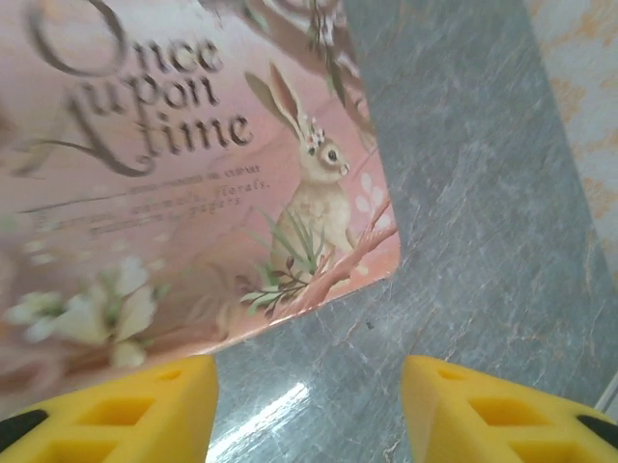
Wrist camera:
From the look of it, the spot at x=573, y=69 is 0.478 meters from the camera.
The real-world distance between the spot at x=304, y=394 and the pink box @ x=146, y=193 is approximately 0.171 meters.
Measured from the camera, the desk @ x=463, y=242 is 0.328 meters away.
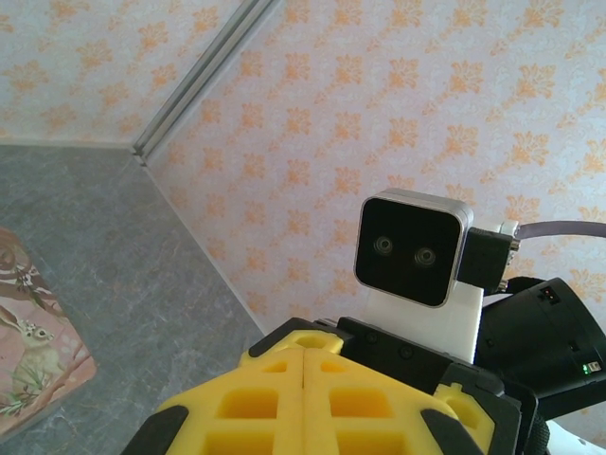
From the look of it, the pink illustrated box @ x=28, y=346 is 0.317 meters from the camera.
The real-world distance between the pink illustrated box @ x=28, y=346 and the spot at x=143, y=88 is approximately 0.506 meters.
Measured from the camera, the spot at x=59, y=389 is 0.313 meters away.
